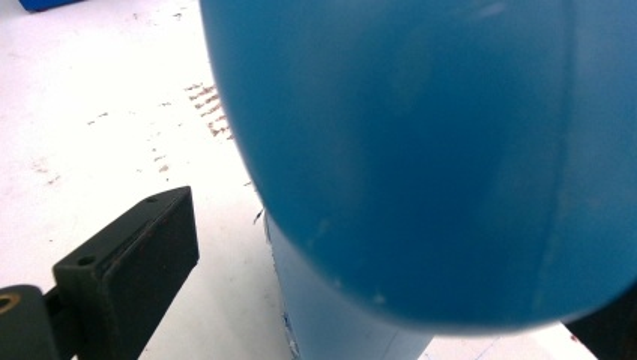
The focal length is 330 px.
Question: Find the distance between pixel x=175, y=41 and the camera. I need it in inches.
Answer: 11.7 inches.

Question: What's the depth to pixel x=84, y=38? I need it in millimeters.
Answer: Estimated at 298 millimeters.

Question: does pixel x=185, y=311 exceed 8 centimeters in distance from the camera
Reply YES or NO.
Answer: YES

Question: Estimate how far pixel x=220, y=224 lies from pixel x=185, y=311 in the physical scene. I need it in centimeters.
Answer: I'd say 5.0 centimeters.

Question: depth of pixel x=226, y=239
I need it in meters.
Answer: Looks like 0.185 meters.

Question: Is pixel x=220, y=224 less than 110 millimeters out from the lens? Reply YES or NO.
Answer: NO

